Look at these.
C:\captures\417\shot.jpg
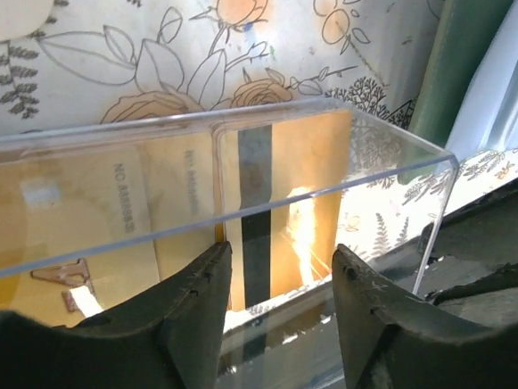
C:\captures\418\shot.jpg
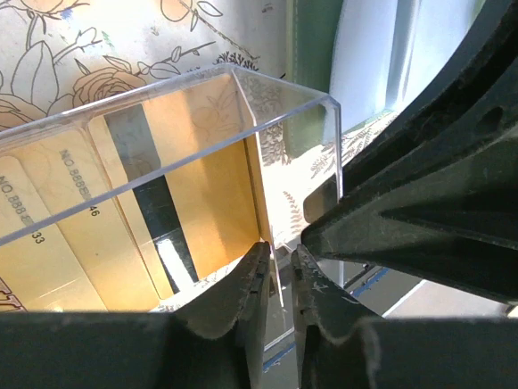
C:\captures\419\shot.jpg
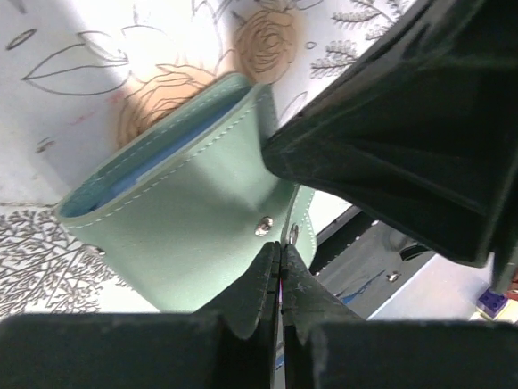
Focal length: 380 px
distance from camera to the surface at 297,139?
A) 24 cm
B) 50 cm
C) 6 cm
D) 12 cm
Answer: D) 12 cm
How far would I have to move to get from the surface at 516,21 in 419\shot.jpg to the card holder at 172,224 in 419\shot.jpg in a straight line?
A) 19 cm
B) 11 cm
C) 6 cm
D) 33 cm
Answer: B) 11 cm
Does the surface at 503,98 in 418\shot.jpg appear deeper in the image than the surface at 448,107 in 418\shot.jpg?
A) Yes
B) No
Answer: B) No
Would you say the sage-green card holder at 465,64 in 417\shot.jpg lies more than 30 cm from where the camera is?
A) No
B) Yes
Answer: A) No
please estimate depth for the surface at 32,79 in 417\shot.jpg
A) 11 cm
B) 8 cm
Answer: A) 11 cm
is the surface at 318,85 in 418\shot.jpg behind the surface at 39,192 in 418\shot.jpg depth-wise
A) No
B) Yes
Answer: B) Yes
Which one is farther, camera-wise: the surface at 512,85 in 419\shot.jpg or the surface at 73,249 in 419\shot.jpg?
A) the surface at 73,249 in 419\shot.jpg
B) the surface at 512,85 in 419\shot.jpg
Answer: A) the surface at 73,249 in 419\shot.jpg
